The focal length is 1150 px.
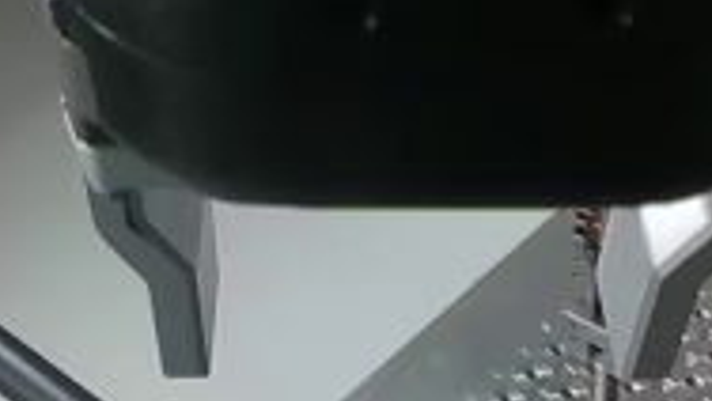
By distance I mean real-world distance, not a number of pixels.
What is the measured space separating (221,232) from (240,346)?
24.7 cm

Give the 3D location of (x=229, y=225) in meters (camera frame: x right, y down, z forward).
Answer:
(-0.195, 0.038, 1.762)

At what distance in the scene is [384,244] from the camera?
5.527ft

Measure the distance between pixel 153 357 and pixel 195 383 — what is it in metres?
0.085

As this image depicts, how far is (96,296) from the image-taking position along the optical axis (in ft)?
5.480

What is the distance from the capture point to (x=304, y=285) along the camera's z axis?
5.375ft

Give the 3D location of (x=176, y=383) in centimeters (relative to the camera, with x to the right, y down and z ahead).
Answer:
(-24.0, 24.5, 151.7)

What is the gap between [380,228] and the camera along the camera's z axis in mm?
1710

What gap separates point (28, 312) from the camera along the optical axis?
166.3 cm

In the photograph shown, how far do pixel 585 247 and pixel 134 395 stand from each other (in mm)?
1023

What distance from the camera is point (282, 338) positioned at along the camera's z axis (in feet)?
5.117

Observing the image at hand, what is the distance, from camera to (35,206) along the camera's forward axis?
72.92 inches

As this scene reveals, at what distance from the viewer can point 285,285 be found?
5.391ft

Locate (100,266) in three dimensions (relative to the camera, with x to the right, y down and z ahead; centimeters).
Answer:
(-38.5, 10.0, 171.9)

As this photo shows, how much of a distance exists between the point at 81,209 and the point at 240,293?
0.353 m

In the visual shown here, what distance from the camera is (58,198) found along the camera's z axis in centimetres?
186.2
